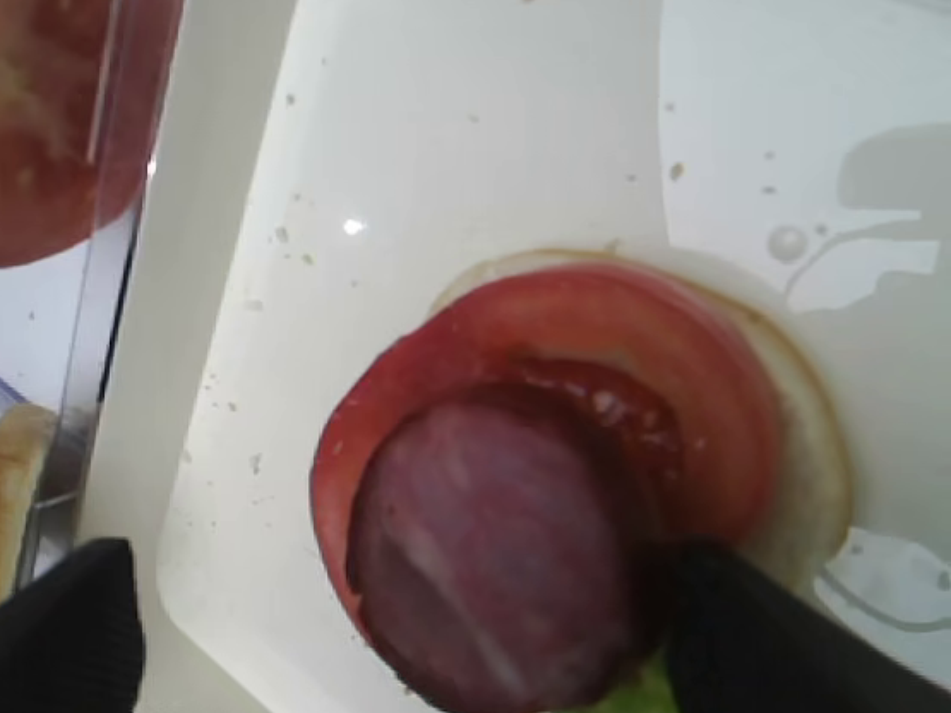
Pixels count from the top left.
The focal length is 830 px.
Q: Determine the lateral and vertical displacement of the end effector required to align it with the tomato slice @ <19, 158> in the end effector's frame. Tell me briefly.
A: Go 87 mm left and 49 mm up.
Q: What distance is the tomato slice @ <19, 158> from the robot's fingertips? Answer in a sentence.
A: Measured from the fingertips, the tomato slice @ <19, 158> is 140 mm away.
